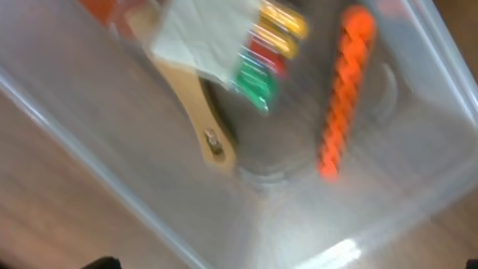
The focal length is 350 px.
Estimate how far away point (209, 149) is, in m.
0.282
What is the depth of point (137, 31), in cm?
24.4
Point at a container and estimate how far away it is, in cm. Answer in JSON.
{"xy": [267, 227], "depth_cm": 32.4}
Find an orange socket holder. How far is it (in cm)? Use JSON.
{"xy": [358, 18], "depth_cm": 23.4}
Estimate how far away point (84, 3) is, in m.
0.243
